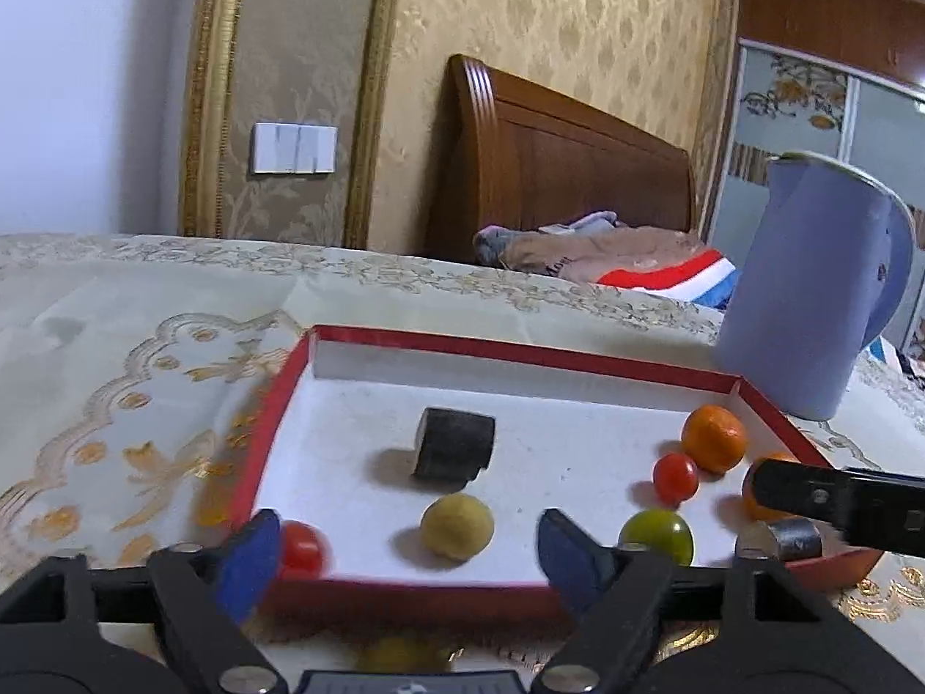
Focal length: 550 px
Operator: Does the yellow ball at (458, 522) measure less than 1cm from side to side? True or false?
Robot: False
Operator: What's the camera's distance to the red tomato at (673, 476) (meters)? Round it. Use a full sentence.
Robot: The red tomato at (673, 476) has a depth from the camera of 0.26m.
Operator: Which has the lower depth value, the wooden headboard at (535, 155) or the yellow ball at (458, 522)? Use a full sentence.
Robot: Weighing the wooden headboard at (535, 155) against the yellow ball at (458, 522) for camera distance, the nearer is the yellow ball.
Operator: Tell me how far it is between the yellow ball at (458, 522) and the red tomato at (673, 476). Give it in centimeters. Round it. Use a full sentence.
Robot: The yellow ball at (458, 522) and the red tomato at (673, 476) sit about 13cm from each other.
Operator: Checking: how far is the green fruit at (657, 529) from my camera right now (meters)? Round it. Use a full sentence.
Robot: Relative to the camera, the green fruit at (657, 529) sits at a depth of 0.20m.
